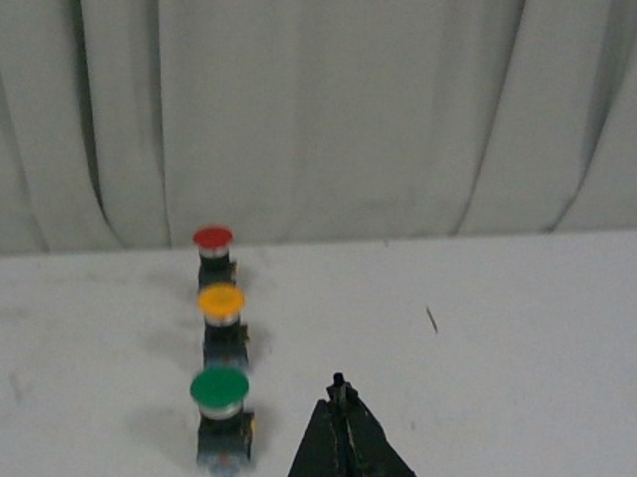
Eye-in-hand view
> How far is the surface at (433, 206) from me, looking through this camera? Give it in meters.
About 0.702 m.
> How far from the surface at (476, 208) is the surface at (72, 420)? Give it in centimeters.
About 48.4 cm.
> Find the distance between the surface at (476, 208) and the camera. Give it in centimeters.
About 70.6 cm.
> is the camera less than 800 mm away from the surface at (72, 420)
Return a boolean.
True
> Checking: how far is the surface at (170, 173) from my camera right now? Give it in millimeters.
About 634 mm.
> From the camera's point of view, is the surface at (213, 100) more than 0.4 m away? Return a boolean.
True
